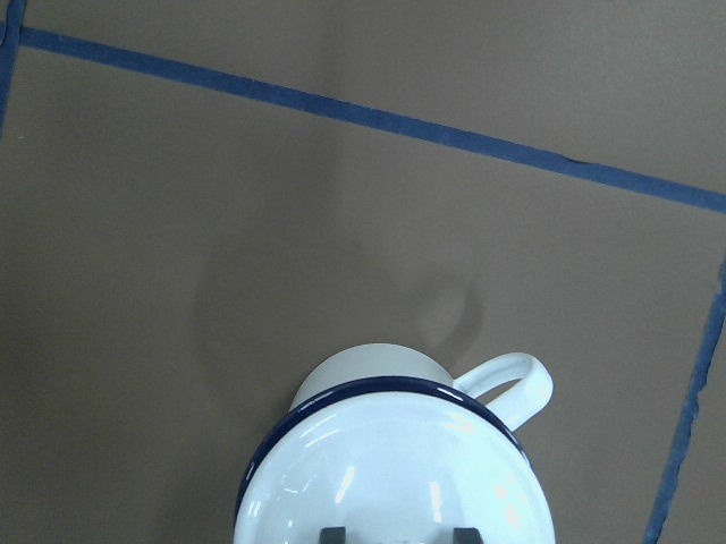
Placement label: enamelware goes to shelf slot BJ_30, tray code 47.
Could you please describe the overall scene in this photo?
The view looks down at a brownish-grey tiled surface with blue lines running between the tiles. At the bottom is a shiny white enamel-like item with a dark blue rim and a looped white handle, partly cut off by the photo's edge. Soft shadows fall across the tiles, and two dark tips, probably the gripper's, show at the bottom edge.
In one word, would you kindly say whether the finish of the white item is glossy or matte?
Glossy
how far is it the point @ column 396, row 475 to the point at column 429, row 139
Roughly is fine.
17 cm
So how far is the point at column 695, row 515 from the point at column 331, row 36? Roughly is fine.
32 cm
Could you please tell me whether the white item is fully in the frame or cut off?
It is cut off by the bottom edge of the photo.
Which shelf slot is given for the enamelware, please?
Shelf slot BJ_30
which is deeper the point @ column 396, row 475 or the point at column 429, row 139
The point at column 429, row 139
